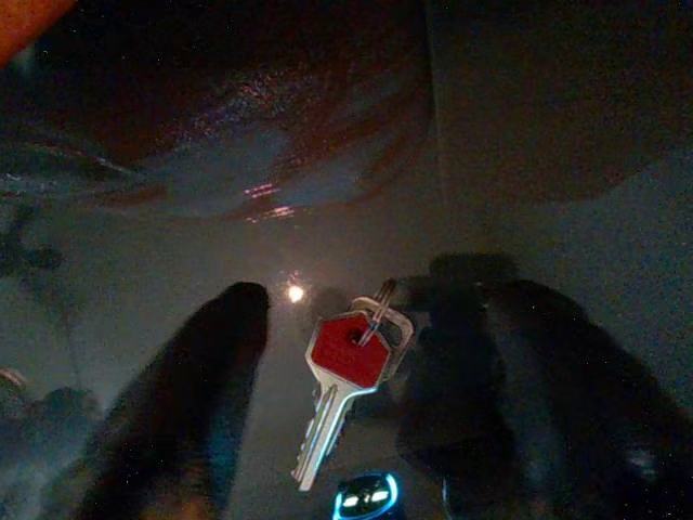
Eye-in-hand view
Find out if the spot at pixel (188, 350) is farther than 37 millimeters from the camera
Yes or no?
yes

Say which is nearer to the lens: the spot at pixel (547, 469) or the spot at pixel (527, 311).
spot at pixel (547, 469)

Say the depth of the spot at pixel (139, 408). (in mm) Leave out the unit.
63

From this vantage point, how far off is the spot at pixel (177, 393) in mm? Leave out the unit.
66

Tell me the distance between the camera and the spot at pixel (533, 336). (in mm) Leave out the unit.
82

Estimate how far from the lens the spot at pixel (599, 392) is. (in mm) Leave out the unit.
69

